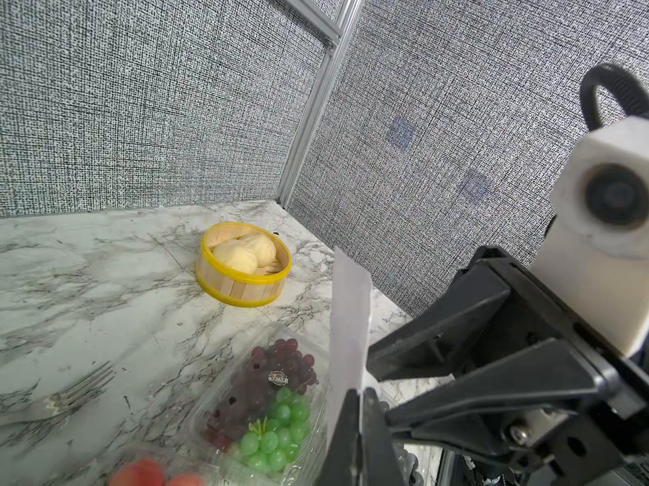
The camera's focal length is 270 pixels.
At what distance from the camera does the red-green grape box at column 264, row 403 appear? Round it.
About 0.31 metres from the camera.
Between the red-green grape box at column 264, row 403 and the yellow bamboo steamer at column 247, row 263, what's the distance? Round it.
The distance is about 0.23 metres.
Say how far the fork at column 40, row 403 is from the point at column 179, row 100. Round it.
Somewhere around 0.46 metres.
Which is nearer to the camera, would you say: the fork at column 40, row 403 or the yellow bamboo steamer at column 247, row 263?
Pretty sure it's the fork.
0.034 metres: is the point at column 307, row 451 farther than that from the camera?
Yes
